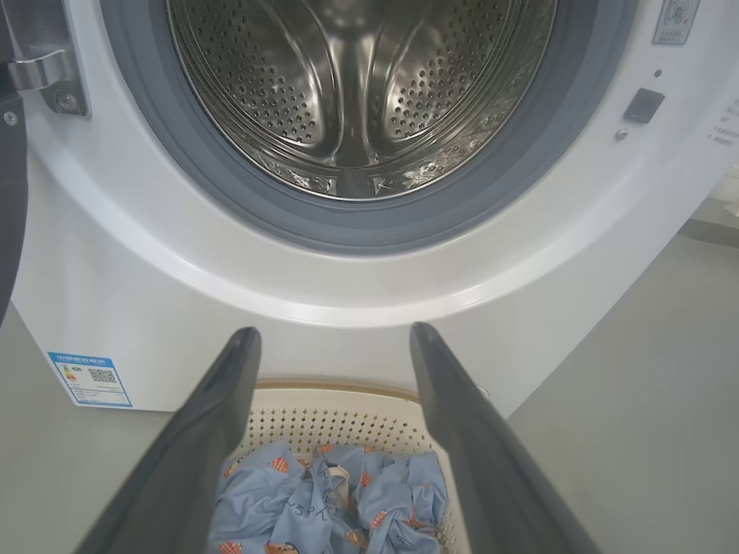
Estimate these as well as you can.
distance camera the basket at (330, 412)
0.439 m.
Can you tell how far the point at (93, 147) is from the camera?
0.237 m.
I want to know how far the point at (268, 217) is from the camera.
0.297 m.
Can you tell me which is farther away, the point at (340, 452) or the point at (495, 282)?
The point at (340, 452).
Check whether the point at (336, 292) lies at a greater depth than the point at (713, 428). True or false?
False.
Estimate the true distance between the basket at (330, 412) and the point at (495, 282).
0.232 m.
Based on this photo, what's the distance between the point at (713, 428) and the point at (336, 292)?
0.727 m.
